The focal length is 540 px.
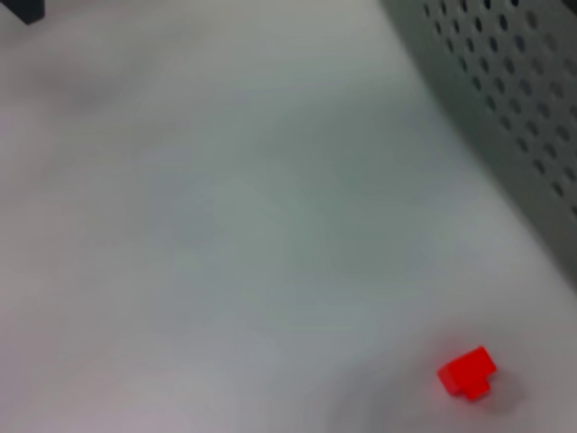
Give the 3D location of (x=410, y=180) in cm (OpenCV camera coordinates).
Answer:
(5.2, -1.7, 24.3)

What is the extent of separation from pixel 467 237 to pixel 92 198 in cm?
16.4

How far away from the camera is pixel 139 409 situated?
205mm

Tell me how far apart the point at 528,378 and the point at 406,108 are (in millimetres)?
128

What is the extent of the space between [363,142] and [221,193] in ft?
0.23

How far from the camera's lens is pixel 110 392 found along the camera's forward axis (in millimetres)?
208

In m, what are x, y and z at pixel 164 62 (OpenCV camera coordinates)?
(-0.065, -0.078, 0.275)

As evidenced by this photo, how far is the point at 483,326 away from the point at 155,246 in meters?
0.14

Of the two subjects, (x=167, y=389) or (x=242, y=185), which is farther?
(x=242, y=185)

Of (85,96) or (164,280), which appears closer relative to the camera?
(164,280)

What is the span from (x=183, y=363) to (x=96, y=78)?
0.15 meters

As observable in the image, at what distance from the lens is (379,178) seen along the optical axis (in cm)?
24.4

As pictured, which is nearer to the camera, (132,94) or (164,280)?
(164,280)

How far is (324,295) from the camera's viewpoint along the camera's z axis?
222 mm

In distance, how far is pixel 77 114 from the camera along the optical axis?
0.26 metres

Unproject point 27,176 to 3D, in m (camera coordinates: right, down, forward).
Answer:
(-0.120, -0.019, 0.249)

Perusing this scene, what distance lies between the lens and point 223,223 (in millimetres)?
237

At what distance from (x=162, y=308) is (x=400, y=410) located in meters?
0.10

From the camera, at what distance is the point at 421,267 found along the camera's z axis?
22.6cm

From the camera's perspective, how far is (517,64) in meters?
0.19

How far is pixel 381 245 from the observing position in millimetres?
230
